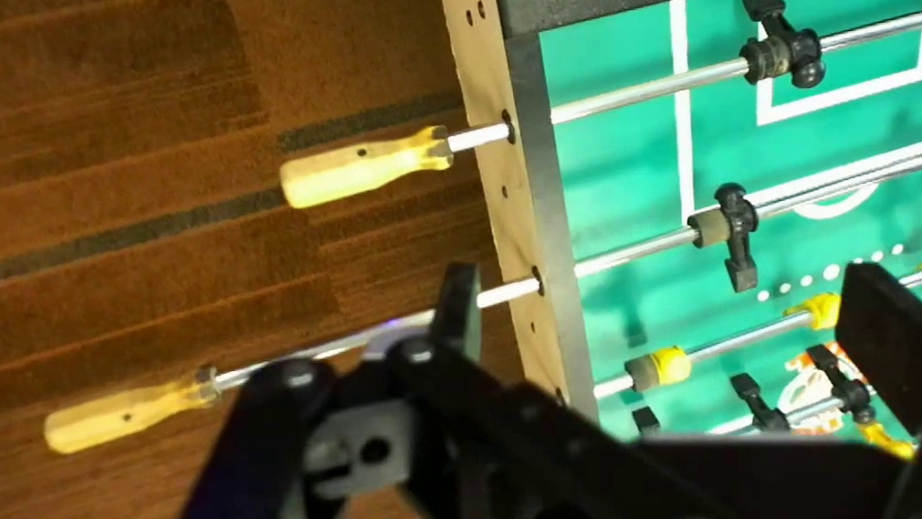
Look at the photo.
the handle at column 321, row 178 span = 13.2 centimeters
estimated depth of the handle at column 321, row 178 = 52.2 centimeters
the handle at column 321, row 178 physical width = 3.7 centimeters
